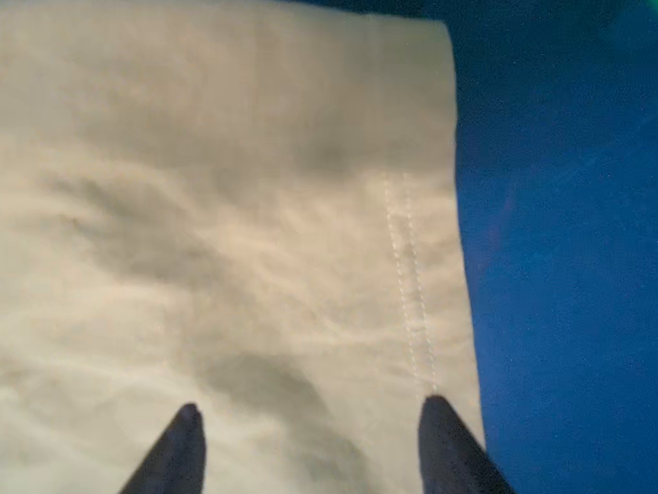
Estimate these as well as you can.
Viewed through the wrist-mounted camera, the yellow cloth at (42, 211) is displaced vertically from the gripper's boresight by 2.4 cm up.
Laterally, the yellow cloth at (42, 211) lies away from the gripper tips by 7.3 cm left.
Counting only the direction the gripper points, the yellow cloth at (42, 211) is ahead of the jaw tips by 4.8 cm.
